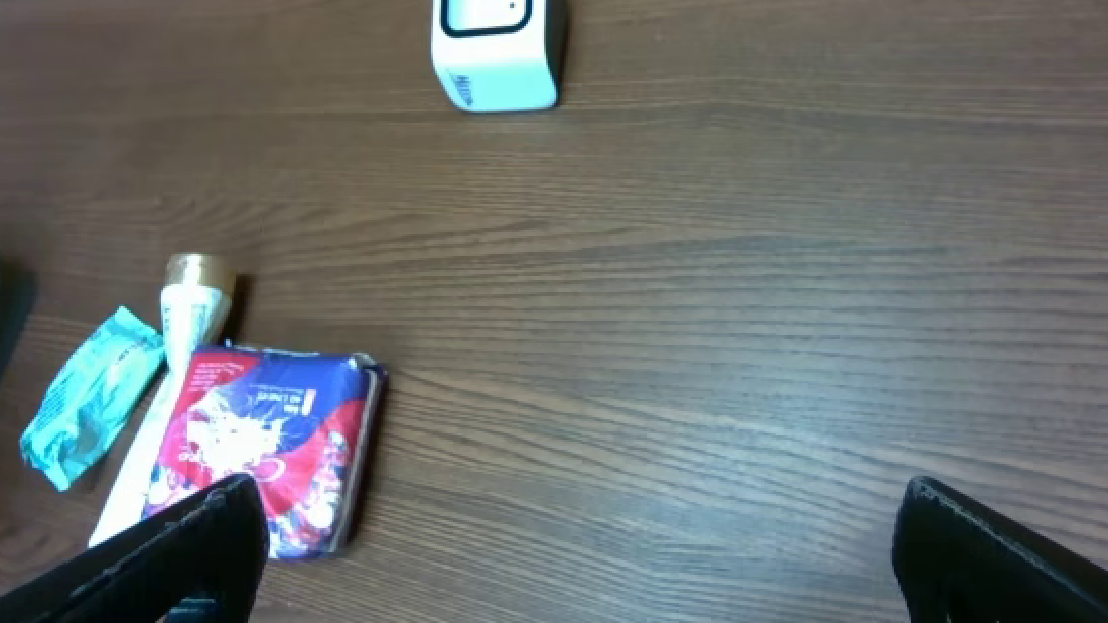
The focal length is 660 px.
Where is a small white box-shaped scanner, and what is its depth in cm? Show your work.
Position in the image: (498, 25)
Edge pixels: (434, 13), (565, 13)
Apparent span = 565 − 434 = 131 px
True span ≈ 9.7 cm
Depth = focal length × true span ÷ apparent span = 660 × 9.7 ÷ 131 = 48.9 cm
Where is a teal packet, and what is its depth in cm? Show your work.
Position in the image: (95, 388)
Edge pixels: (57, 375), (125, 421)
Apparent span = √((125 − 57)² + (421 − 375)²) = 82 px
True span ≈ 6.6 cm
Depth = focal length × true span ÷ apparent span = 660 × 6.6 ÷ 82 = 53.1 cm
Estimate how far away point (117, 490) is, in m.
0.45
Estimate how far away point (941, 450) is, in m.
0.35
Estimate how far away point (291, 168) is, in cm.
56.1
